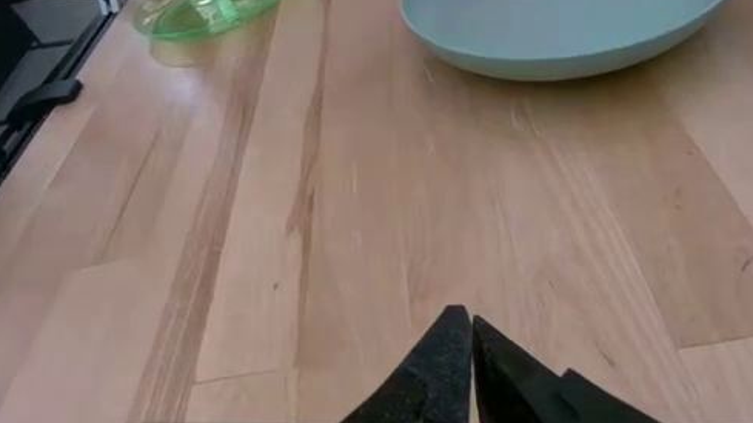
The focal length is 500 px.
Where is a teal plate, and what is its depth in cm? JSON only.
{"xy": [522, 19], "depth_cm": 31.9}
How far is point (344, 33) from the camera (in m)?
0.370
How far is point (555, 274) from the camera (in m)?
0.201
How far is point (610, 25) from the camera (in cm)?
29.4
